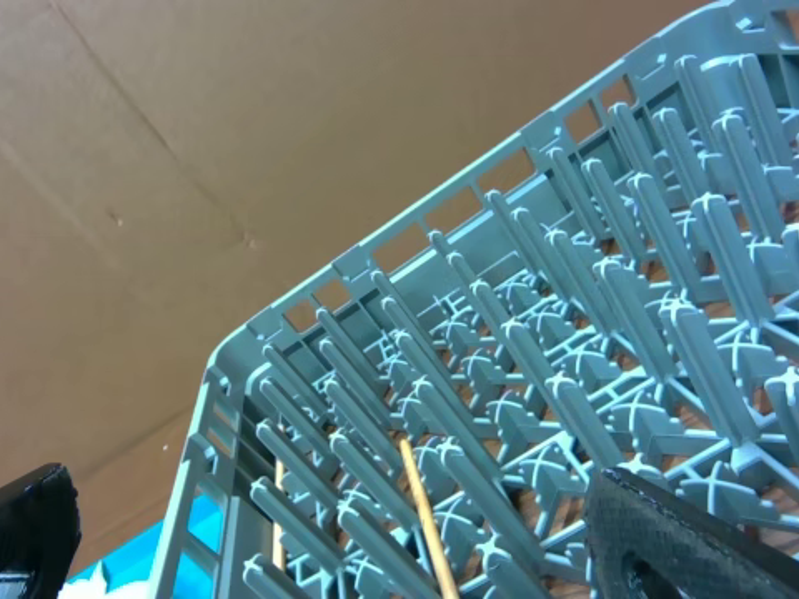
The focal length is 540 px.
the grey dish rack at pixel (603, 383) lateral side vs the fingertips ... right
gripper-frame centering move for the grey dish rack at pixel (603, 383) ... 16 centimeters to the right / 10 centimeters down
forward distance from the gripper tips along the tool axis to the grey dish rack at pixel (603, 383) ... 19 centimeters
